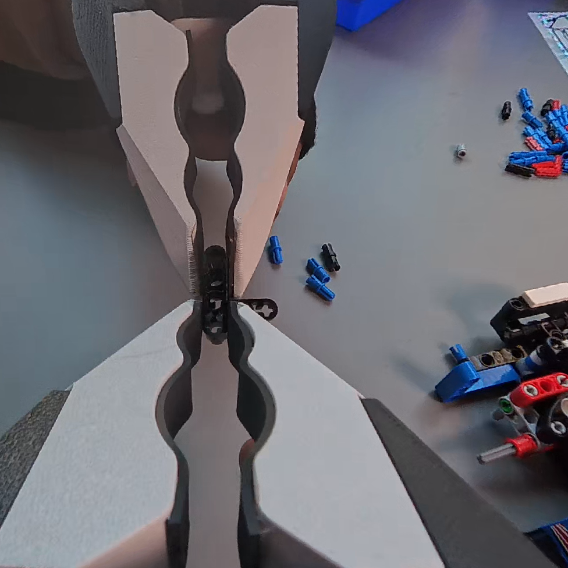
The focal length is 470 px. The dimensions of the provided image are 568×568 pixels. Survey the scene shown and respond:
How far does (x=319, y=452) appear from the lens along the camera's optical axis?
3.16 inches

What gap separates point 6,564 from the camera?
0.054 m

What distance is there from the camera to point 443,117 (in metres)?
0.366

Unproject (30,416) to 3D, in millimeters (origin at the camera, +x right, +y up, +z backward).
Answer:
(-49, -25, -80)

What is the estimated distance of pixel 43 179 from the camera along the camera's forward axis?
0.257 m

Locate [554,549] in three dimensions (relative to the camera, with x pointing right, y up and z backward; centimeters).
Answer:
(9.7, -9.9, -17.4)

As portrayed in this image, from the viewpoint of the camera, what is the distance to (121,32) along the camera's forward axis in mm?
169

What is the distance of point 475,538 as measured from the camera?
6.8 cm

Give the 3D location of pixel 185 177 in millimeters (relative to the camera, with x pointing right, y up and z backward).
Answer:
(-35, 34, -161)

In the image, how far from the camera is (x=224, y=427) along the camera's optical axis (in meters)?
0.184

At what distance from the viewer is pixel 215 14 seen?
0.629ft

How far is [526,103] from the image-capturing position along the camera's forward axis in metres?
0.386
